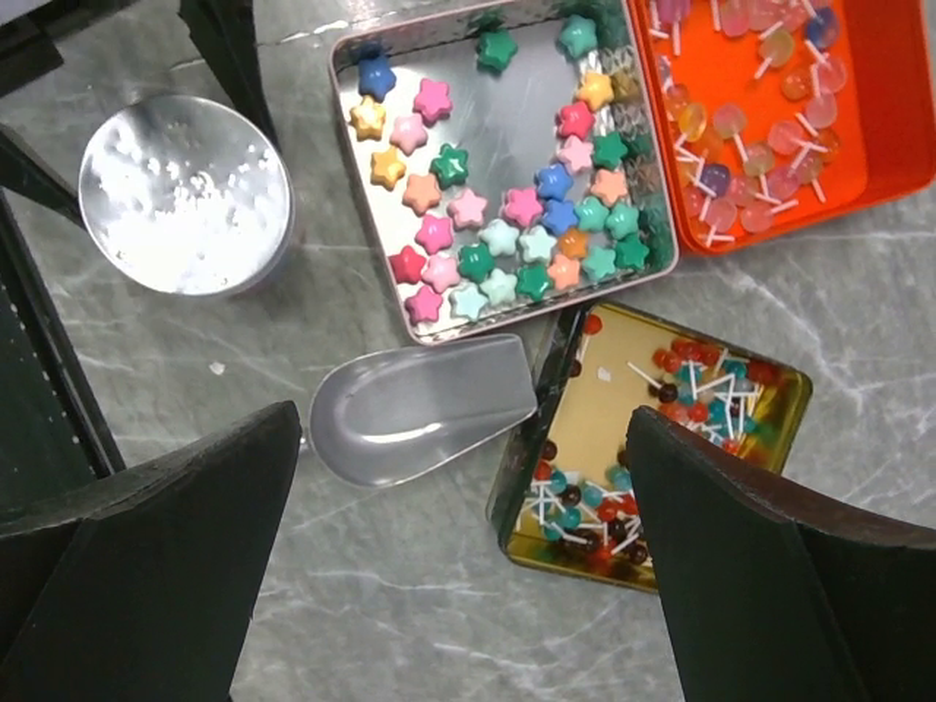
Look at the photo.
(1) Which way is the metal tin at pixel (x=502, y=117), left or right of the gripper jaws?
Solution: Right.
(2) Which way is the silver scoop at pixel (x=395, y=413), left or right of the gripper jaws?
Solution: Left.
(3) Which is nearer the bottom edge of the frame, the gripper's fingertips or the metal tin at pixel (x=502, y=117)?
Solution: The gripper's fingertips.
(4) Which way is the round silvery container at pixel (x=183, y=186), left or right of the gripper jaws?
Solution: Left.
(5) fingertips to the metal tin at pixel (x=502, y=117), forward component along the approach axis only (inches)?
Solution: 10.4 in.
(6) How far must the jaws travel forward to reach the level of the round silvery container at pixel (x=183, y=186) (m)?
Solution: 0.126 m.
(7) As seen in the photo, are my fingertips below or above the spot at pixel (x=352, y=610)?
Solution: Above.
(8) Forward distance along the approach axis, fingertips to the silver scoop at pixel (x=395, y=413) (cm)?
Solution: 12.8 cm.
